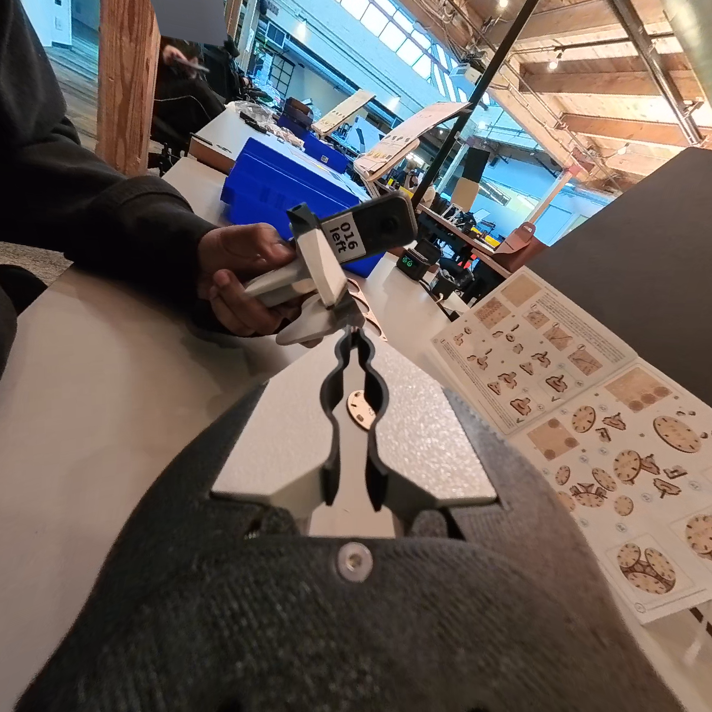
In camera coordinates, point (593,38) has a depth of 3.856 meters.
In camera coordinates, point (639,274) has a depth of 0.378 meters.
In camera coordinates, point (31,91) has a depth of 0.209 meters.
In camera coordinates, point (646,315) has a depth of 0.353 meters.
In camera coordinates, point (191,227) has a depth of 0.248 meters.
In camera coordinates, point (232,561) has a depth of 0.050 meters.
